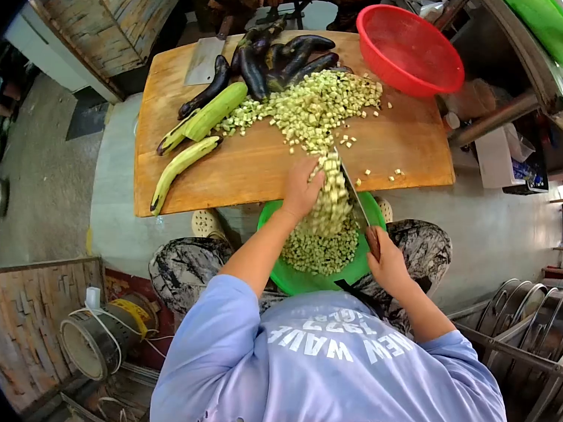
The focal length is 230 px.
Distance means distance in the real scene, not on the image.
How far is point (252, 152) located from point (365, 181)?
26.9 cm

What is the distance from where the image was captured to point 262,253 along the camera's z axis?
1.235ft

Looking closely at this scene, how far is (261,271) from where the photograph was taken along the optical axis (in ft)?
1.232

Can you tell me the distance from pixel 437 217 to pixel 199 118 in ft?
3.296

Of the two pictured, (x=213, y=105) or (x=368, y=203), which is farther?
(x=368, y=203)

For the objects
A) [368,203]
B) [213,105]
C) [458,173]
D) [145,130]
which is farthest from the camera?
[458,173]

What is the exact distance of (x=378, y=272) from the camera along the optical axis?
1.269 feet

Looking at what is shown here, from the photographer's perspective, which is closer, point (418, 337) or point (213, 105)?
point (418, 337)

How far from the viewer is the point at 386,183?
509 mm

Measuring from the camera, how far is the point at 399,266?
0.372 meters

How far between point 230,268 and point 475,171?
108.7 centimetres

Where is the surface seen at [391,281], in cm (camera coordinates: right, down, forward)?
(19.7, 12.8, 36.5)

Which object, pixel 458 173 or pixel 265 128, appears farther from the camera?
pixel 458 173

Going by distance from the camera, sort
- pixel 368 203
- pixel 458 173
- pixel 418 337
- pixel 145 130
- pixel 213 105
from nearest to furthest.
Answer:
1. pixel 418 337
2. pixel 213 105
3. pixel 145 130
4. pixel 368 203
5. pixel 458 173

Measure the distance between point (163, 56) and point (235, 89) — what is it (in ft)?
1.150

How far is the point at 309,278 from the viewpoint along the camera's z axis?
66.4 centimetres

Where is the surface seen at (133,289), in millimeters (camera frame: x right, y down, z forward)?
(-646, 329, 796)

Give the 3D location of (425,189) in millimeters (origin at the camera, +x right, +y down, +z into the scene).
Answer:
(629, -97, 865)

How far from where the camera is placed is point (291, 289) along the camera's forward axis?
57.8 centimetres

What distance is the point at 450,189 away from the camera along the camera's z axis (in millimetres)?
854

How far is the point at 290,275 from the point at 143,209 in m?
0.447

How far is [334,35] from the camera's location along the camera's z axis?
1.778 feet

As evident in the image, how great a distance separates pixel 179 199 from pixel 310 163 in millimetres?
308
